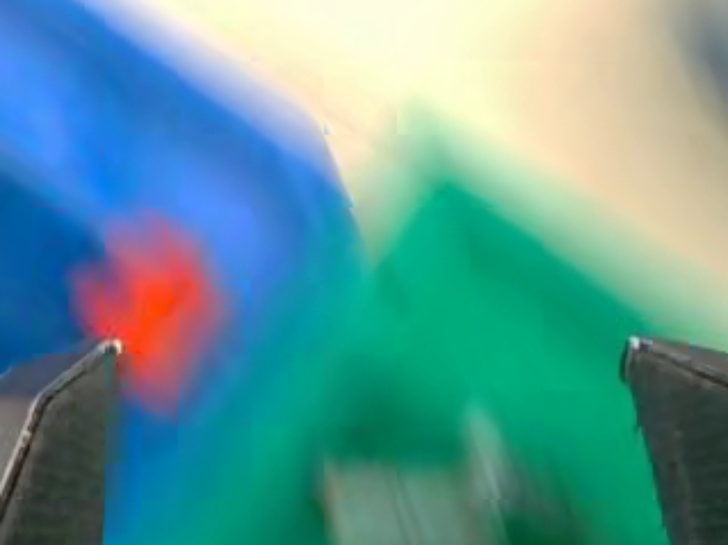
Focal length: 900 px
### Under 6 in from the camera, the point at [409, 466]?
nope

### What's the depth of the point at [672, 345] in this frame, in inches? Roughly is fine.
4 in

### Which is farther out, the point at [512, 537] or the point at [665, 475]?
the point at [512, 537]

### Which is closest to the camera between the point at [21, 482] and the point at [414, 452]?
the point at [21, 482]

